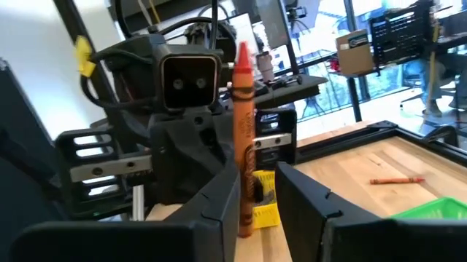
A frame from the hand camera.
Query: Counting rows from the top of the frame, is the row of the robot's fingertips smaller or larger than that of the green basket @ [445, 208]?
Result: Smaller
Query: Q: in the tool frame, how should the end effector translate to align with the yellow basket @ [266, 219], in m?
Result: 0.044 meters to the right / 0.262 meters down
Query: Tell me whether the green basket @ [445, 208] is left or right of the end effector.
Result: Right
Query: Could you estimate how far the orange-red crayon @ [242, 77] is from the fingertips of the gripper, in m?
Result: 0.043 meters
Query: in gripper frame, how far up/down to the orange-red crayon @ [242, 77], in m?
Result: 0.042 meters up
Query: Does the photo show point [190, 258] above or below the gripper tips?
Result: Below
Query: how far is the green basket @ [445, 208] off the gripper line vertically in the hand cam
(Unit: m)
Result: 0.151 meters down
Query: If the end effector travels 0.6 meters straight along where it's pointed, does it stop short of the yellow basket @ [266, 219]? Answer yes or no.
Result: No
